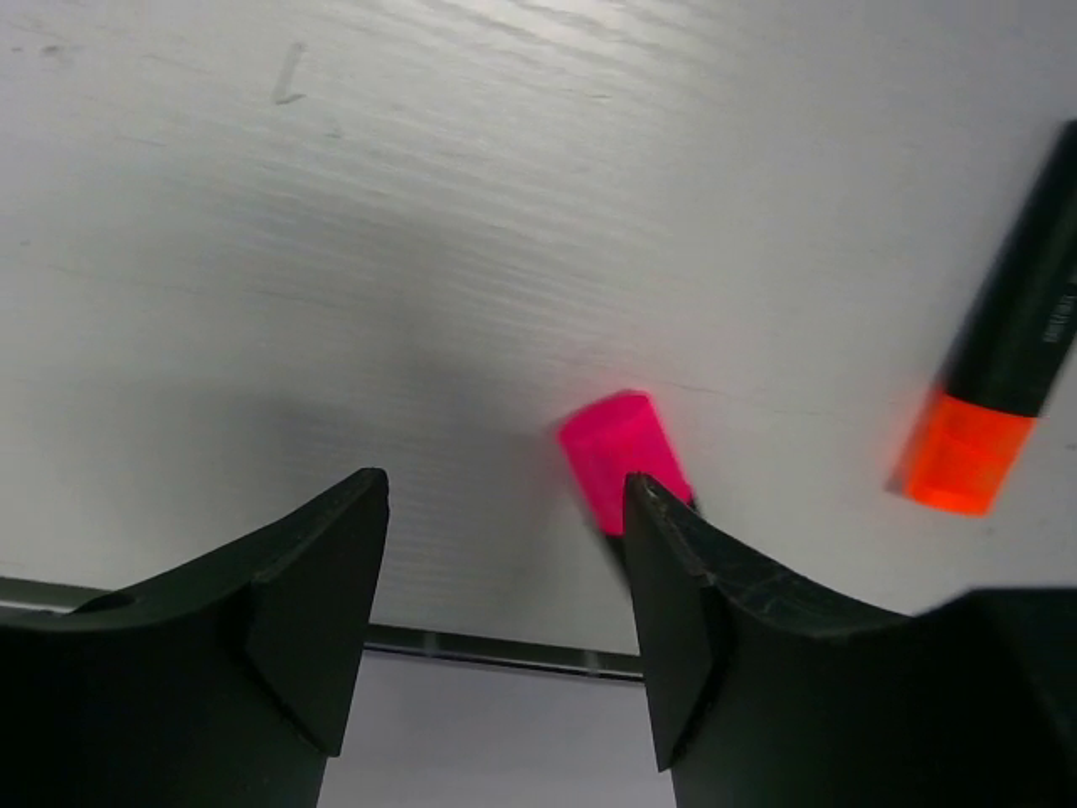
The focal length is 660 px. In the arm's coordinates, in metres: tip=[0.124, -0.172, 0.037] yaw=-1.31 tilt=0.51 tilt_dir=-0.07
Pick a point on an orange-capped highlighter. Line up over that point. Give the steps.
Orange-capped highlighter: pixel (988, 404)
Where the gripper would land: (487, 431)
Error right in the image ≈ 0.133 m
Error up in the image ≈ 0.005 m
Image right, in the arm's axes = (cos(yaw), sin(yaw)) = (cos(-1.31), sin(-1.31)) = (0.258, -0.966)
Image up, in the arm's axes = (-sin(yaw), cos(yaw)) = (0.966, 0.258)
Move = error right × image right + error up × image up = 0.133 × (0.258, -0.966) + 0.005 × (0.966, 0.258) = (0.039, -0.127) m
Goal = tip + move = (0.124, -0.172) + (0.039, -0.127) = (0.163, -0.299) m
Distance to move = √(0.039² + (-0.127)²) = 0.133 m
Already lined up (within 0.02 m)? 0.133 ≥ 0.02, so no
